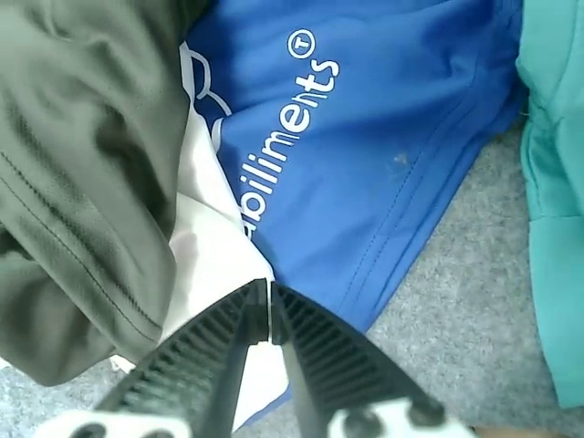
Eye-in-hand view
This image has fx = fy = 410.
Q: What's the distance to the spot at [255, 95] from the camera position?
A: Around 7.8 inches
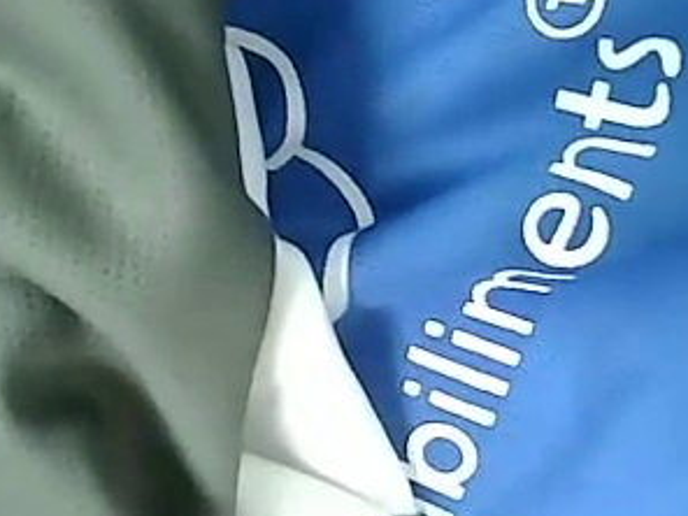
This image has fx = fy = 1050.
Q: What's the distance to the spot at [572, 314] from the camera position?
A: Around 6.9 inches
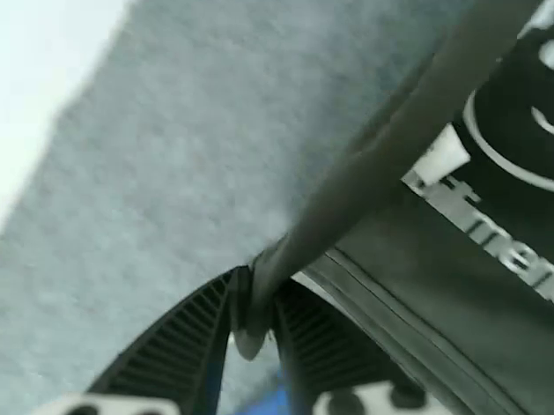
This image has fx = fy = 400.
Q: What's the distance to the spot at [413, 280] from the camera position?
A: Around 7.5 inches
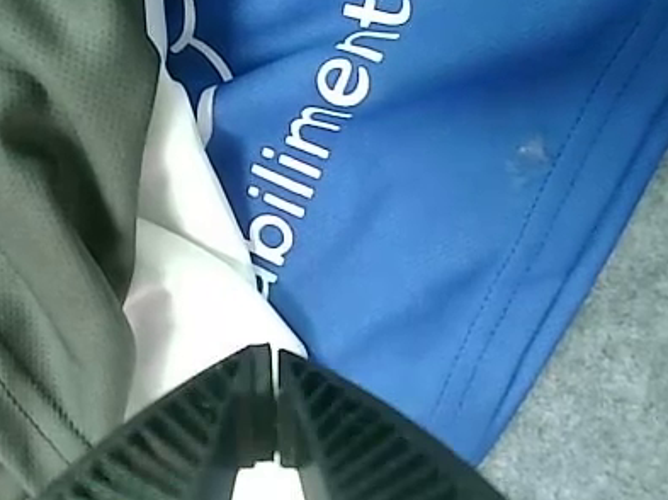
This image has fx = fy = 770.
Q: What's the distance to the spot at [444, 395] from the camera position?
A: Around 8.7 inches
